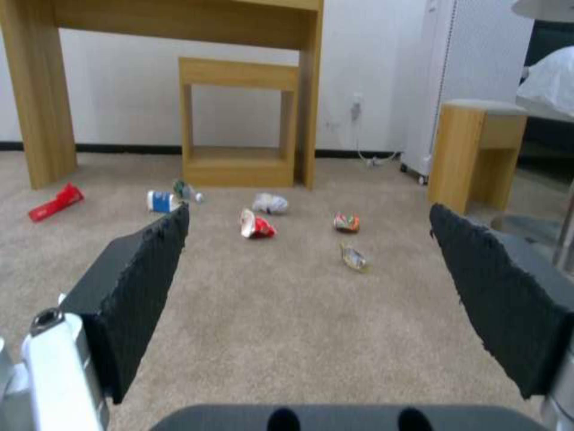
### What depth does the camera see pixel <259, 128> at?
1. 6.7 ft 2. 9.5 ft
1

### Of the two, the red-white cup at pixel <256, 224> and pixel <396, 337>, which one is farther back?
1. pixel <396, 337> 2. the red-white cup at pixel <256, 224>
2

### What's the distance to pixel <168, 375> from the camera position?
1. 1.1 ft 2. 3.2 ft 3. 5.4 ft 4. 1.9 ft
4

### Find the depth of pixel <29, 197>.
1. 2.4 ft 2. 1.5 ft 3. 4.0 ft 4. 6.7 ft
3

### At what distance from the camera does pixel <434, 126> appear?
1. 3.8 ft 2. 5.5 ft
2

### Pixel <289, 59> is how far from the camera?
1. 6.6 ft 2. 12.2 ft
1

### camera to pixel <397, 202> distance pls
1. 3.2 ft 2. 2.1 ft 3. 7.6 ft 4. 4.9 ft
4

